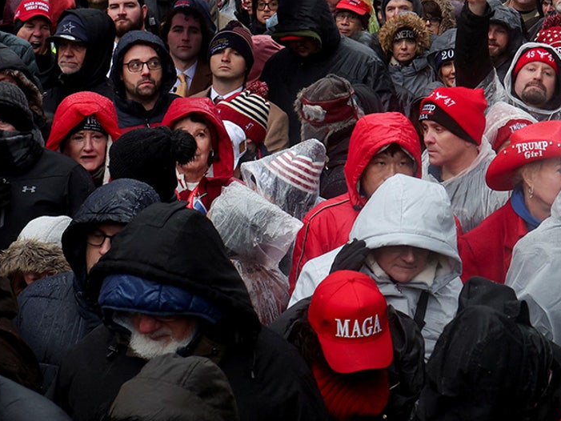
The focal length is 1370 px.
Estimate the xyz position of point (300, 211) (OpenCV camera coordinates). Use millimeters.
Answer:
(97, 6, 6611)

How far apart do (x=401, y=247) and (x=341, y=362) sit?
2.48 feet

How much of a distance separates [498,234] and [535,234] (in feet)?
1.85

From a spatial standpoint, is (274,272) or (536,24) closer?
(274,272)

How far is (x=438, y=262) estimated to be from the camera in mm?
4983

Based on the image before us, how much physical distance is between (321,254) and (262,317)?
0.39m

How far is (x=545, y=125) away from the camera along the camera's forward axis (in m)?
5.49

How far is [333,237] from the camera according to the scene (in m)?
5.69

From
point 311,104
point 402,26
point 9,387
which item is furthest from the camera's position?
point 402,26

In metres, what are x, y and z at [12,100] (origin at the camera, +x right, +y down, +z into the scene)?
(-1.31, -0.54, 6.74)

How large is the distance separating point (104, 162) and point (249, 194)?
1628 mm

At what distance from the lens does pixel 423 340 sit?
4641mm

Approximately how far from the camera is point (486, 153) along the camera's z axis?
6.45 metres

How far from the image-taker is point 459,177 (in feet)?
20.9

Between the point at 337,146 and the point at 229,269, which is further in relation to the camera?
the point at 337,146

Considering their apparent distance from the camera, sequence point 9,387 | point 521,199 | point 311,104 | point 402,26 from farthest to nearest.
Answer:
point 402,26, point 311,104, point 521,199, point 9,387

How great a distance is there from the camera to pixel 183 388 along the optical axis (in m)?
3.11

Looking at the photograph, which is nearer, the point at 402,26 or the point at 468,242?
the point at 468,242

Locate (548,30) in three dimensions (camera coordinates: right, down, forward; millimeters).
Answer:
(1704, -1148, 8657)

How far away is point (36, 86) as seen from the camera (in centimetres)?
812

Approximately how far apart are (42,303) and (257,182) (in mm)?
1937

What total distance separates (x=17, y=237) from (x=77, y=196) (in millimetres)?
356

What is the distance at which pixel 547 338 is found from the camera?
4.11m
